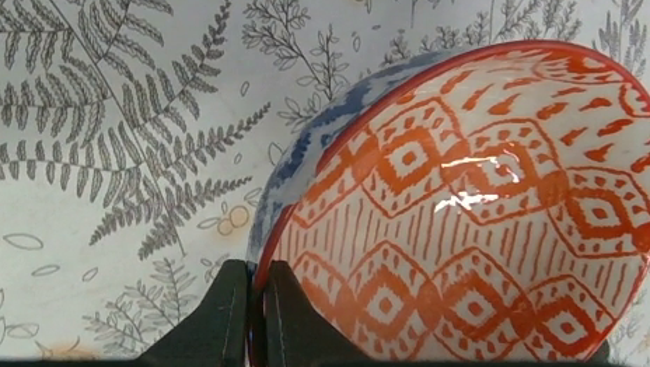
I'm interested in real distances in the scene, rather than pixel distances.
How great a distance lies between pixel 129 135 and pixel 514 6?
0.166 m

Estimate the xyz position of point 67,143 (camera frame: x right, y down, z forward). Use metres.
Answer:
(-0.081, -0.013, 0.183)

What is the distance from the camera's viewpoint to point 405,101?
0.552 ft

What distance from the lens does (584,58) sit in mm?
143

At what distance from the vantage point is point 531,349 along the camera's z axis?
18.9cm

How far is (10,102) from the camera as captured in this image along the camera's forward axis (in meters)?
0.170

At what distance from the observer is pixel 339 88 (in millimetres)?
227

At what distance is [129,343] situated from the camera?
0.222 m

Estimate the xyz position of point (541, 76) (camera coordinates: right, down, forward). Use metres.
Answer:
(0.054, -0.027, 0.159)

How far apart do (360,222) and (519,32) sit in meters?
0.130

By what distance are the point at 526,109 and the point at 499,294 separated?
0.059 meters

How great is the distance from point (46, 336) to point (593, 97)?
18.8cm

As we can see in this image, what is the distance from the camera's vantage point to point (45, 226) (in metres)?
0.189

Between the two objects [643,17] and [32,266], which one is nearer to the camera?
[32,266]

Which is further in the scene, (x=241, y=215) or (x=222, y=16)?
(x=241, y=215)

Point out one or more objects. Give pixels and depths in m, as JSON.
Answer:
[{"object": "red patterned bowl", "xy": [485, 212], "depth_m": 0.192}]

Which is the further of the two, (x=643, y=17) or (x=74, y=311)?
(x=643, y=17)

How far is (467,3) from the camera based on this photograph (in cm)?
24.3
